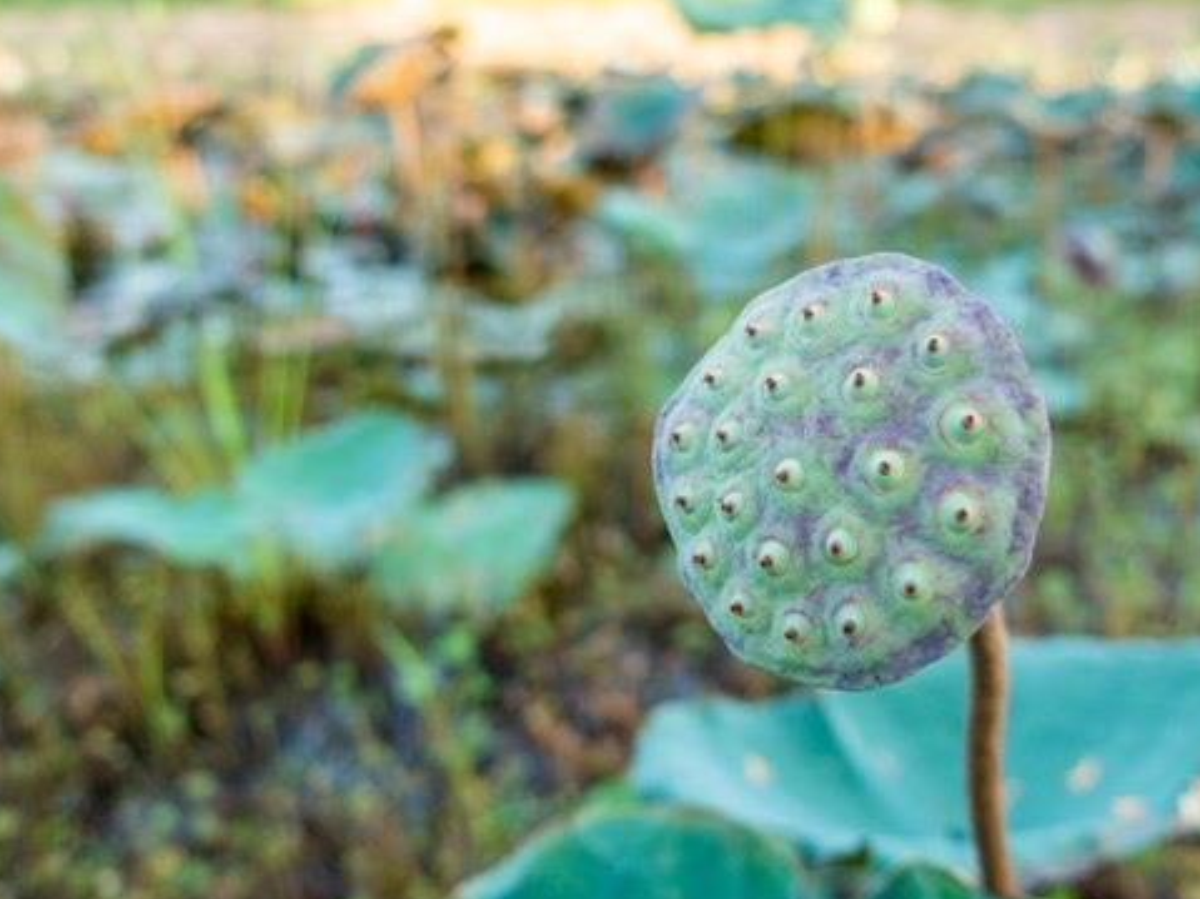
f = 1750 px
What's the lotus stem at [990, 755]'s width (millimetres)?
10 mm
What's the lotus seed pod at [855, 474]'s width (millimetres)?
99 mm
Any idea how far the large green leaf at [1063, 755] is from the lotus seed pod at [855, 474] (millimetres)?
It's about 334 mm.
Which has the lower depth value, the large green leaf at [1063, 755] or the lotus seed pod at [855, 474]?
The lotus seed pod sits closer.
